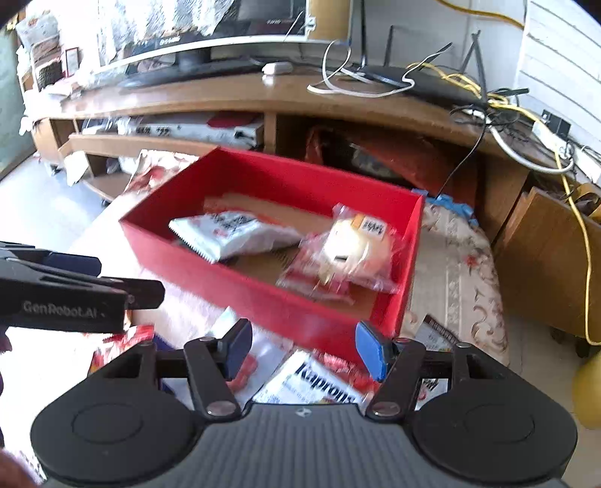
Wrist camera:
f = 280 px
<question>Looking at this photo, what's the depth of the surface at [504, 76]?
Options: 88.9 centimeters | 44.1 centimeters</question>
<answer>44.1 centimeters</answer>
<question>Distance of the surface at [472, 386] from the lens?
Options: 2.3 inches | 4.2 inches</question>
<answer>2.3 inches</answer>
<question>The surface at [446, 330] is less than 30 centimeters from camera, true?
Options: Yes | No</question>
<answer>Yes</answer>
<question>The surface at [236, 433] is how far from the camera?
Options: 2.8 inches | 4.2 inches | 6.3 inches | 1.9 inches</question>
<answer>1.9 inches</answer>
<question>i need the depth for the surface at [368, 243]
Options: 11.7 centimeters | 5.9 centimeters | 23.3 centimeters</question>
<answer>23.3 centimeters</answer>
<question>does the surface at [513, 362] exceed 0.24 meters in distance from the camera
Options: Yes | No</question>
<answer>Yes</answer>
